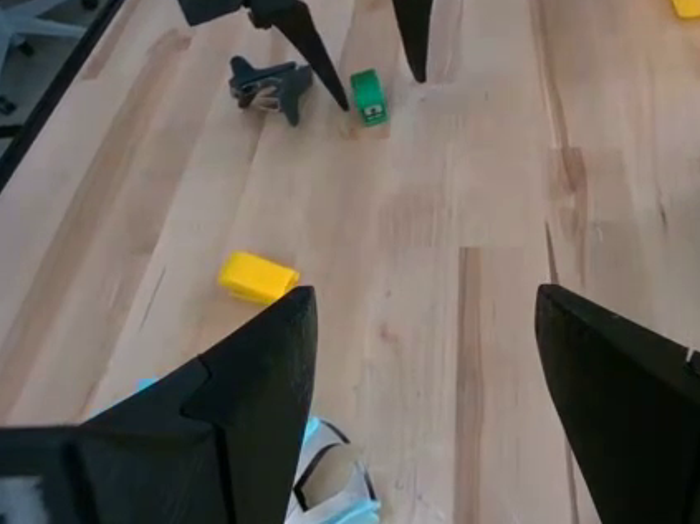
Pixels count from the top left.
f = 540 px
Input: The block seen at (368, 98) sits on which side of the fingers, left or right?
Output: Hmm, left.
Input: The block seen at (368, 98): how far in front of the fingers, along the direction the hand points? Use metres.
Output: Approximately 0.241 metres.
